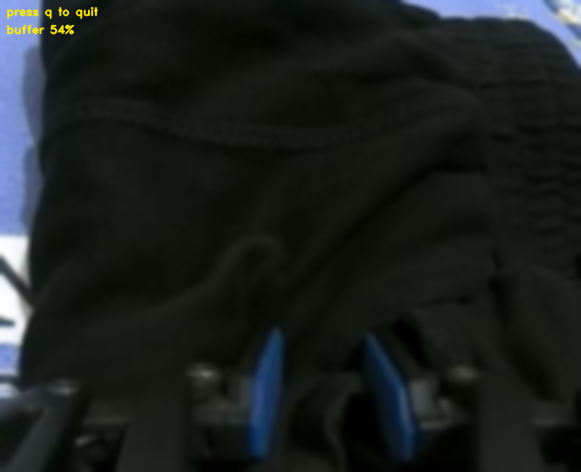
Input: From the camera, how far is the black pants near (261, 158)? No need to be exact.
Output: ~16 cm.
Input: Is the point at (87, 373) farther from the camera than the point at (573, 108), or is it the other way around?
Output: The point at (573, 108).
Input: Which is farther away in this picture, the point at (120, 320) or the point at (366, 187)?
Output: The point at (366, 187).
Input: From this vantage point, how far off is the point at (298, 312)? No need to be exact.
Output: ~15 cm.
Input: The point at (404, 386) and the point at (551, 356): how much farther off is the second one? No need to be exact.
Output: ~3 cm.
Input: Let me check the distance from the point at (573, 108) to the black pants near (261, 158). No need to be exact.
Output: ~11 cm.
